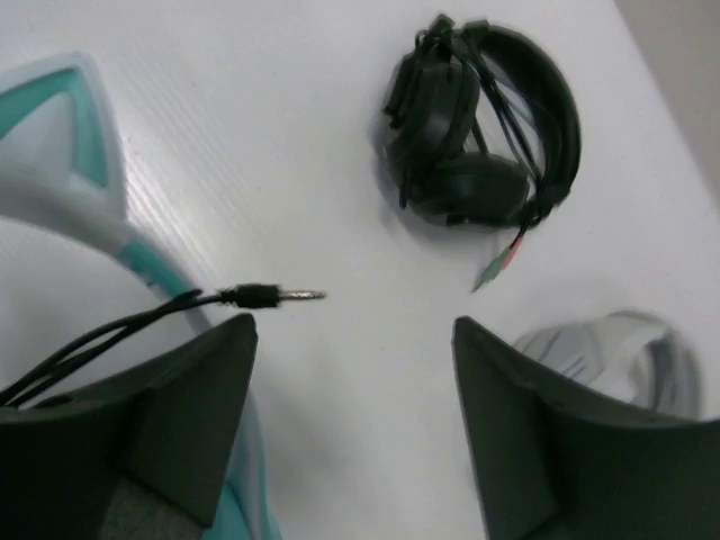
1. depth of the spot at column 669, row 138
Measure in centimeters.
Somewhere near 47.6 cm.
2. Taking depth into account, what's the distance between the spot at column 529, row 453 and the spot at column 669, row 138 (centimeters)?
Best guess: 53.0 cm.
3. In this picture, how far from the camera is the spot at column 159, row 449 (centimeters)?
Close to 8.0 cm.
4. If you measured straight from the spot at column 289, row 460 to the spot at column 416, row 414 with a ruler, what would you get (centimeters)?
Somewhere around 9.9 cm.
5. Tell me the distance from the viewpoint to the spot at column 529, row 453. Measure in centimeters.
Approximately 7.5 cm.
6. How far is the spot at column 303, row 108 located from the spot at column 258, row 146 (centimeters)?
They're about 4.5 cm apart.
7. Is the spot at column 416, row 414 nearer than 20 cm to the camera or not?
No.
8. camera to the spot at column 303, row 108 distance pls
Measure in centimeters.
Its depth is about 31.7 cm.
